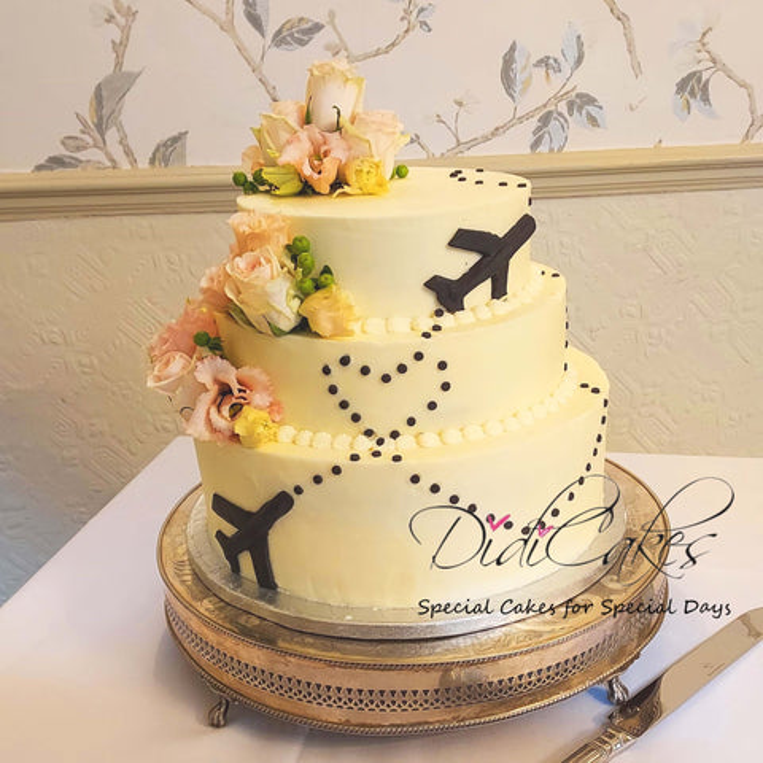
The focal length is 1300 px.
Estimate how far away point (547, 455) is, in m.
0.964
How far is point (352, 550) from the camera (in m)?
0.951
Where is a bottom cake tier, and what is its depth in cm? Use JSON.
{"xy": [423, 506], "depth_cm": 93.4}
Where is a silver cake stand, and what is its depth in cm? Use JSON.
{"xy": [410, 662], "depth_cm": 89.4}
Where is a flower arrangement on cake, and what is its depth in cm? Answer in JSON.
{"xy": [275, 258], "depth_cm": 90.6}
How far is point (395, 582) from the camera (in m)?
0.953
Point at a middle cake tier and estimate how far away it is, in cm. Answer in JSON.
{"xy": [418, 366], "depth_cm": 93.3}
